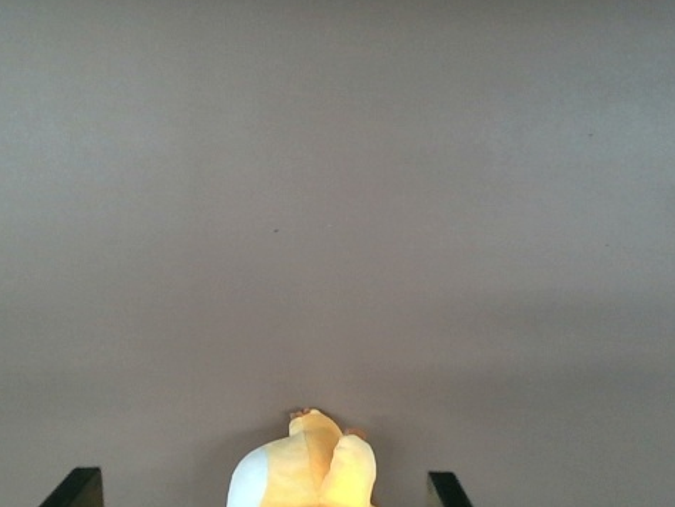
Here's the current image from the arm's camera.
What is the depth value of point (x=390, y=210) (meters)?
Approximately 0.533 m.
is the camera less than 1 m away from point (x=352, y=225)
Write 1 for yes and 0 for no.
1
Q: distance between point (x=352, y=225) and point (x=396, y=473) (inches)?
Roughly 9.7 in.
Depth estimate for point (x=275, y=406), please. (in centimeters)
54.1 cm, roughly.
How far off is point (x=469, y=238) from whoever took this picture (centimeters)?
Depth: 53.8 cm.
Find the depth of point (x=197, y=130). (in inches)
The depth is 20.5 in.
